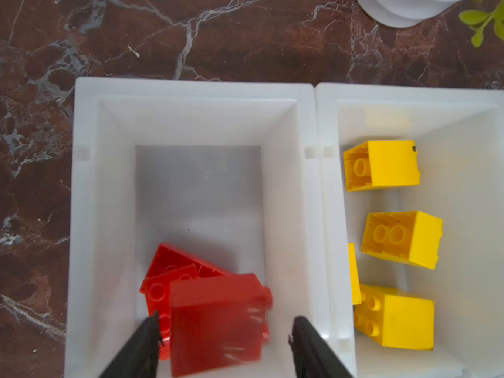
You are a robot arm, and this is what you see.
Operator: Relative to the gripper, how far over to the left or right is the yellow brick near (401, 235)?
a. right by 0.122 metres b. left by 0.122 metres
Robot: a. right by 0.122 metres
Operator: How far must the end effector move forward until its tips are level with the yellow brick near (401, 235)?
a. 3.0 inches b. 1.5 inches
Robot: a. 3.0 inches
